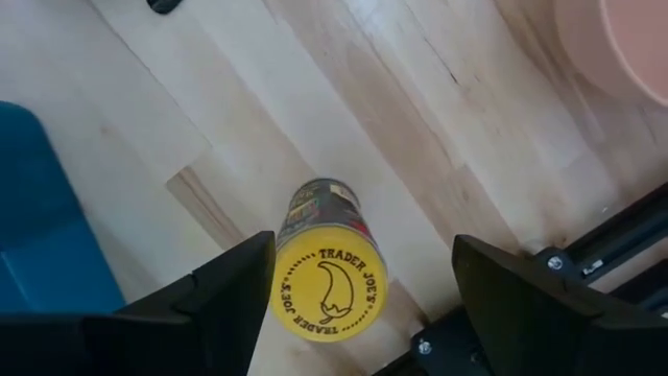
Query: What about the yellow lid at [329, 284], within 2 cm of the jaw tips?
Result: No.
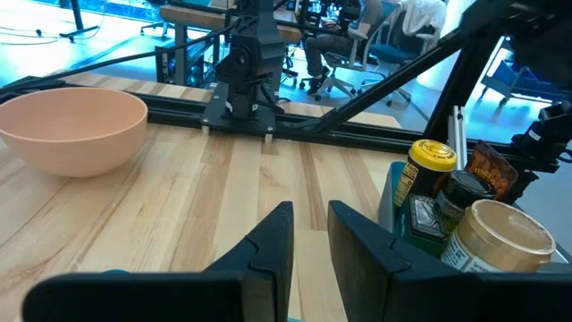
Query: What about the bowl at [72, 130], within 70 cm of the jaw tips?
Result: Yes.
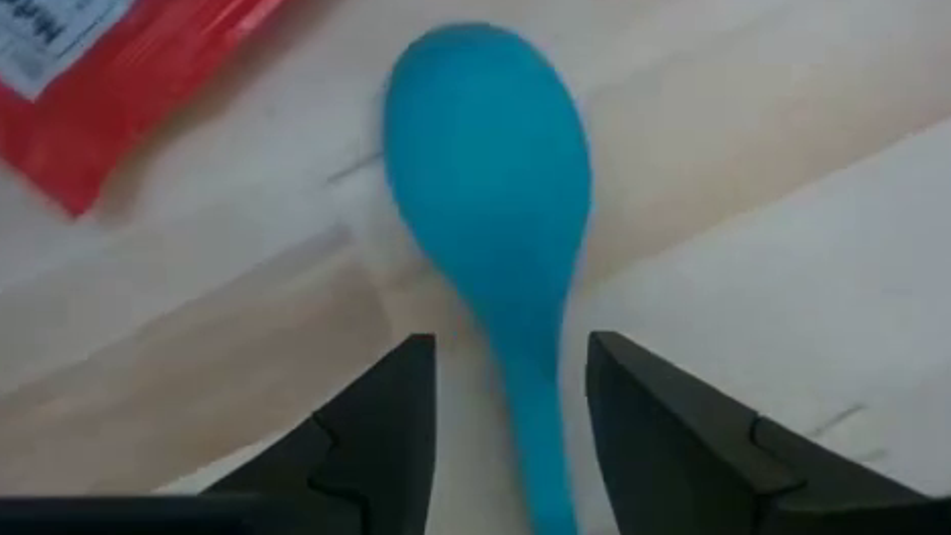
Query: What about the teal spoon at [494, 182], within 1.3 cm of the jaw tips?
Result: No.
